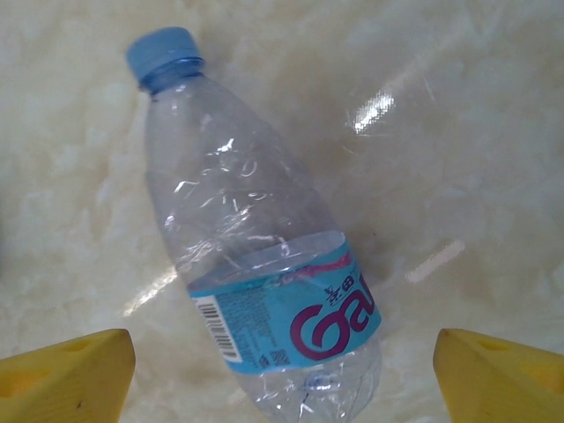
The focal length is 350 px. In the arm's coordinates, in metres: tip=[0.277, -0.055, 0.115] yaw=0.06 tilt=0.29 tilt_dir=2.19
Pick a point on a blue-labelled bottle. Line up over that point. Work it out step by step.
Blue-labelled bottle: at (263, 257)
Going straight down, the gripper lands at: (303, 270)
Error right in the picture ≈ -0.019 m
Error up in the picture ≈ 0.003 m
Picture right, in the arm's axes = (cos(yaw), sin(yaw)) = (cos(0.06), sin(0.06)) = (0.998, 0.060)
Picture up, in the arm's axes = (-sin(yaw), cos(yaw)) = (-0.060, 0.998)
Move = error right × picture right + error up × picture up = -0.019 × (0.998, 0.060) + 0.003 × (-0.060, 0.998) = (-0.019, 0.002) m
Target = tip + move = (0.277, -0.055) + (-0.019, 0.002) = (0.258, -0.053) m
Distance to move = √((-0.019)² + 0.002²) = 0.019 m
Already lined up (within 0.02 m)? 0.019 < 0.02, so yes
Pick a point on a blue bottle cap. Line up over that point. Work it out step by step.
Blue bottle cap: at (167, 46)
Going straight down, the gripper lands at: (303, 270)
Error right in the picture ≈ -0.058 m
Error up in the picture ≈ 0.093 m
Picture right, in the arm's axes = (cos(yaw), sin(yaw)) = (cos(0.06), sin(0.06)) = (0.998, 0.060)
Picture up, in the arm's axes = (-sin(yaw), cos(yaw)) = (-0.060, 0.998)
Move = error right × picture right + error up × picture up = -0.058 × (0.998, 0.060) + 0.093 × (-0.060, 0.998) = (-0.063, 0.089) m
Target = tip + move = (0.277, -0.055) + (-0.063, 0.089) = (0.214, 0.034) m
Distance to move = √((-0.063)² + 0.089²) = 0.109 m
Already lined up (within 0.02 m)? 0.109 ≥ 0.02, so no
